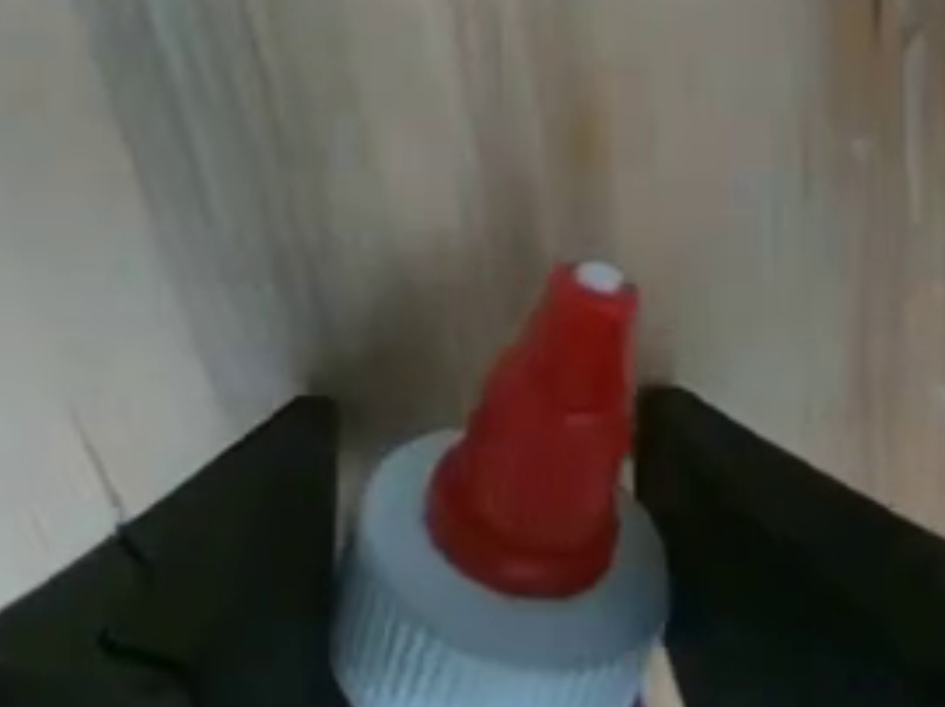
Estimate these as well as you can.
gripper opening for the red nozzle at [519, 502]: 0.012 m
the red nozzle at [519, 502] measured length: 0.025 m
